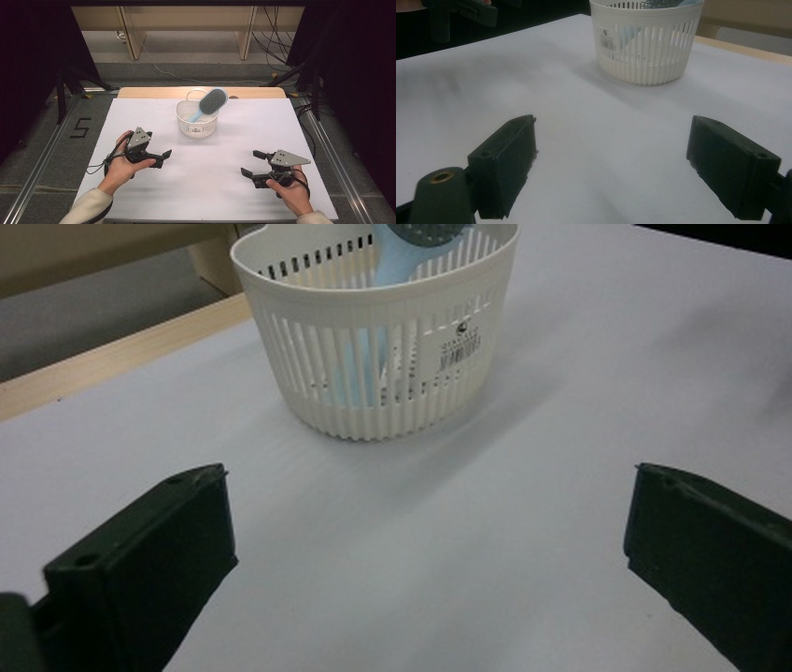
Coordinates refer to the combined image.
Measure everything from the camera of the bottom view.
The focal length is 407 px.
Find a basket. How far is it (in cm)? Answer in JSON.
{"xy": [374, 344], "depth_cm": 19.3}
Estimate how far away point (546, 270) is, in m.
0.420
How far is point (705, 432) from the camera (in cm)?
25.6
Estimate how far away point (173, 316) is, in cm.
178.6
